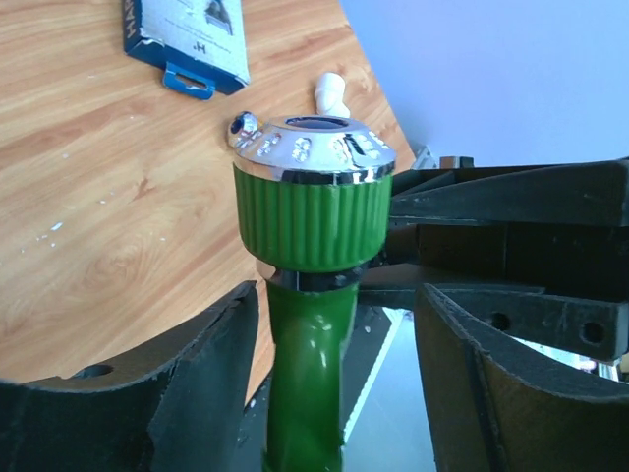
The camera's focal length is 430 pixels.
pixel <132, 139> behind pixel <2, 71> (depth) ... 0.06 meters
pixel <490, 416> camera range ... 0.07 meters
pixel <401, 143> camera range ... 0.75 meters
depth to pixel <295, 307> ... 0.10 meters
